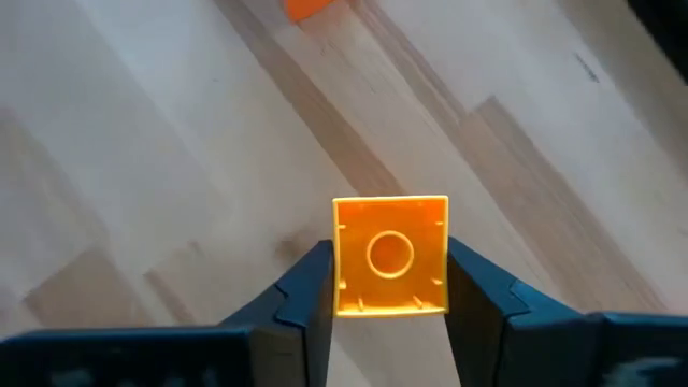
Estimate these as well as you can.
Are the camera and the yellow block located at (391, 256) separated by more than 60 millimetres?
yep

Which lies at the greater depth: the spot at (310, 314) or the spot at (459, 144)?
the spot at (459, 144)

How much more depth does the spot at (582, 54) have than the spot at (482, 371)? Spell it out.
seventy-nine millimetres

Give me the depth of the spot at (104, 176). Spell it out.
one hundred forty-one millimetres

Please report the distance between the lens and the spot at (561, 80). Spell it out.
one hundred forty-nine millimetres

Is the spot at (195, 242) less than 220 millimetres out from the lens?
yep

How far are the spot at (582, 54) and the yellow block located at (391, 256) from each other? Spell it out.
one hundred thirty millimetres

